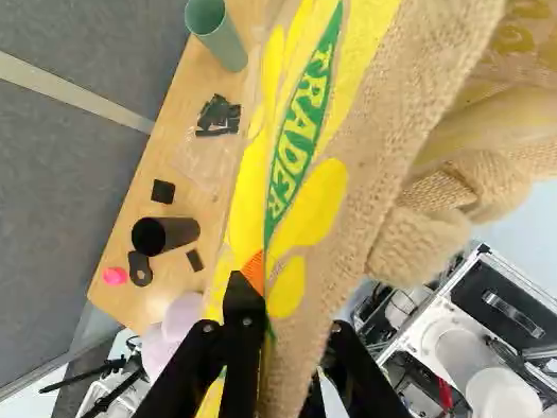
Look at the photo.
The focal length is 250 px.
Prompt: Camera-to-spot at pixel column 151, row 293 range?
Response: 70.4 centimetres.

Prompt: Find the depth of the spot at pixel column 140, row 109.
Response: 68.1 centimetres.

Prompt: Could you tell me how far apart the spot at pixel column 131, row 302 and the spot at pixel column 34, row 353 really are?
Response: 34.0 centimetres.

Prompt: Any idea how far the spot at pixel column 76, row 164 is from the spot at pixel column 146, row 198?
Response: 17.6 centimetres.

Prompt: For the spot at pixel column 76, row 164 and the spot at pixel column 146, row 198, whose distance to the camera is larger?
Response: The spot at pixel column 146, row 198.

Prompt: How far into the scene is the spot at pixel column 521, row 336, counting from the camera?
Response: 68.9 centimetres.

